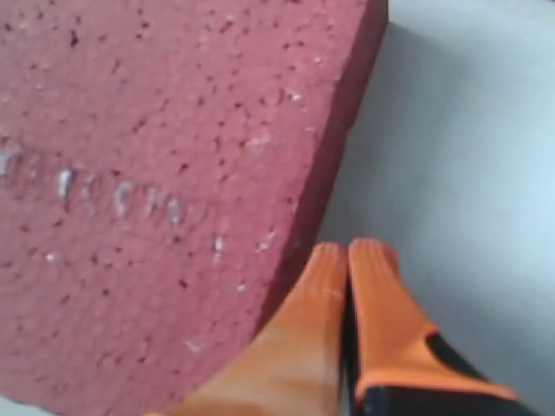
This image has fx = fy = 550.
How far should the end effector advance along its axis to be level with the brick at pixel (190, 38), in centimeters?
2 cm
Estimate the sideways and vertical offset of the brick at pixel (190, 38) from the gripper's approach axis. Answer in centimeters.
4 cm left and 5 cm up
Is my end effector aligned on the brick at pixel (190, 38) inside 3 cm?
no
